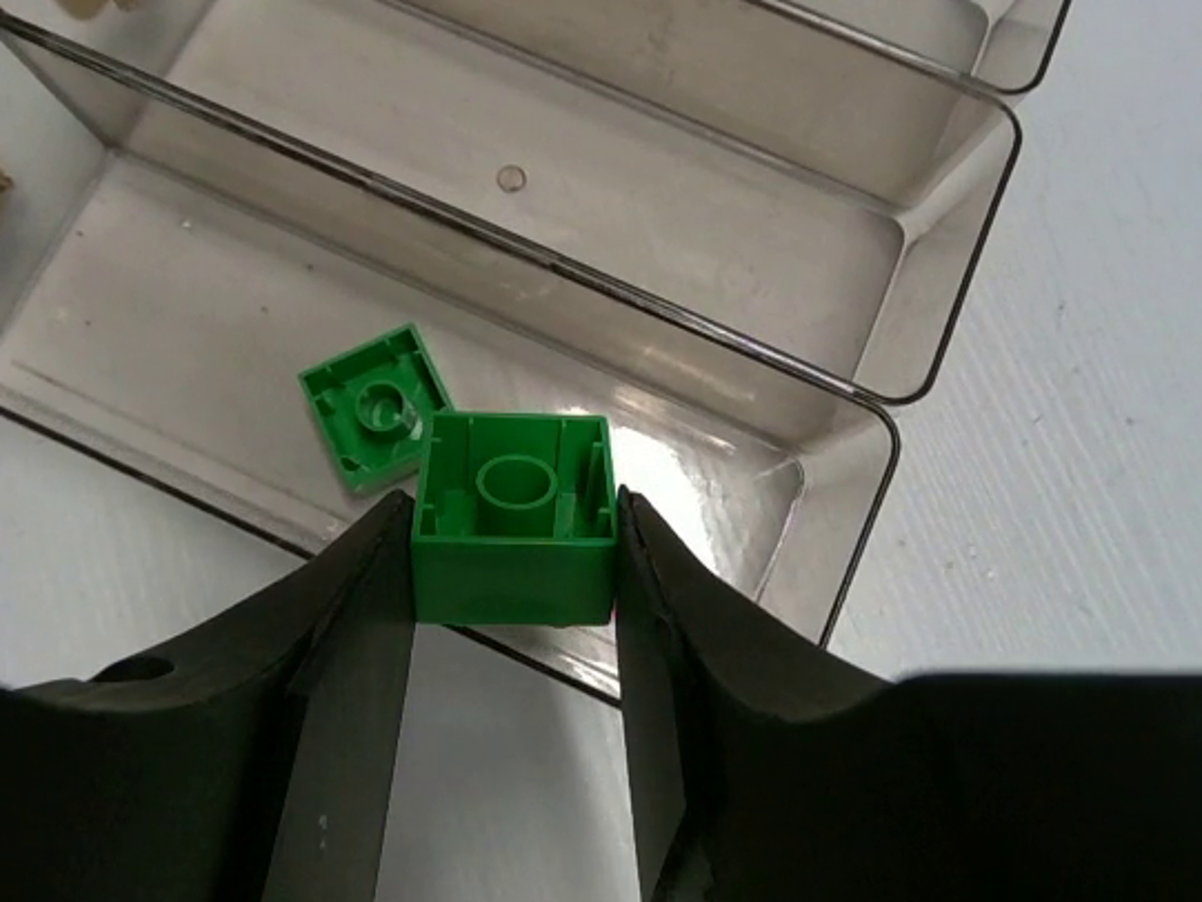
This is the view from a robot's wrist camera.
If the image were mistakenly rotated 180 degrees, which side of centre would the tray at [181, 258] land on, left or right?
right

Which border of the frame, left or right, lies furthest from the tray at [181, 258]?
right

